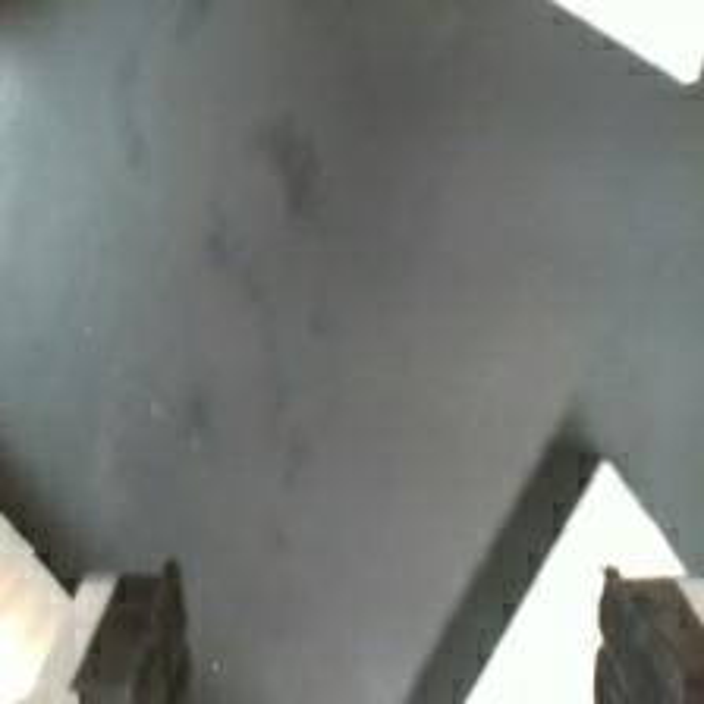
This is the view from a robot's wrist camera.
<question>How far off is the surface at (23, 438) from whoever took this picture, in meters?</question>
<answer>0.183 m.</answer>
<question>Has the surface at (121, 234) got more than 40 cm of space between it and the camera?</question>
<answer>No.</answer>
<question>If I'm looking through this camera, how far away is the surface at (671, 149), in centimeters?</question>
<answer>16.6 cm.</answer>
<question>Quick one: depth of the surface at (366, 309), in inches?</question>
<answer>6.9 in.</answer>
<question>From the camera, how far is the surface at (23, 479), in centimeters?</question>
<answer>18.5 cm.</answer>
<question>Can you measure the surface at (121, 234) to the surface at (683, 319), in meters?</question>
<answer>0.196 m.</answer>
